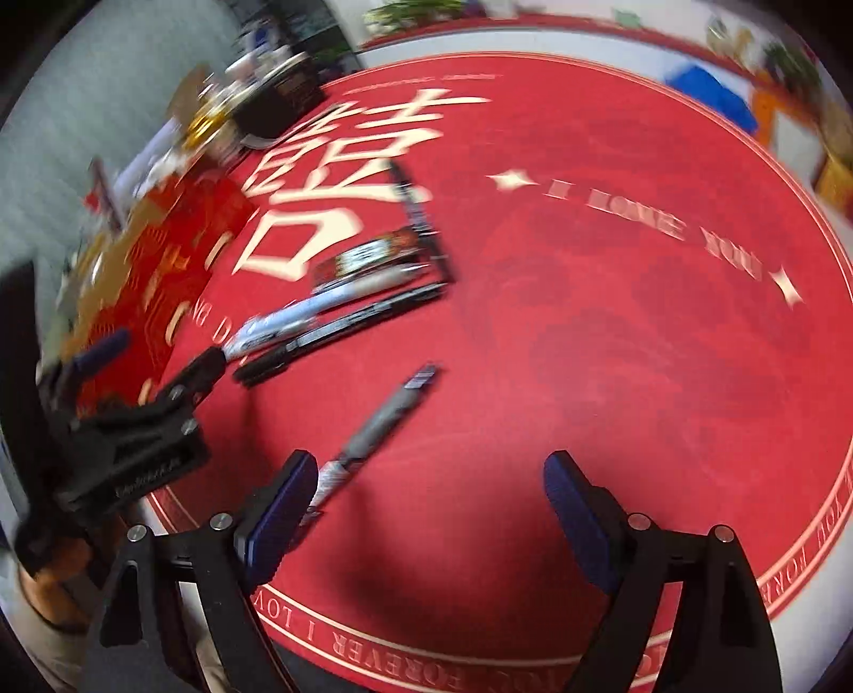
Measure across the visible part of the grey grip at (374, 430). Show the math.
Physical size ≈ 4.3 cm
Edge pixels: (348, 459), (413, 388)
Size in the image = sqrt((413 - 348)^2 + (459 - 388)^2) = 96 px
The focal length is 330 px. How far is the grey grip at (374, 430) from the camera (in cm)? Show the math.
Distance = focal length * physical size / size in the image = 330 * 4.3 / 96 = 14.8 cm
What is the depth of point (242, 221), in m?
0.268
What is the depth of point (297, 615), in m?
0.120
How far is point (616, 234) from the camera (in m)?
0.147
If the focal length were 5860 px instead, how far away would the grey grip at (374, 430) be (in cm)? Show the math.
Distance = focal length * physical size / size in the image = 5860 * 4.3 / 96 = 262.5 cm
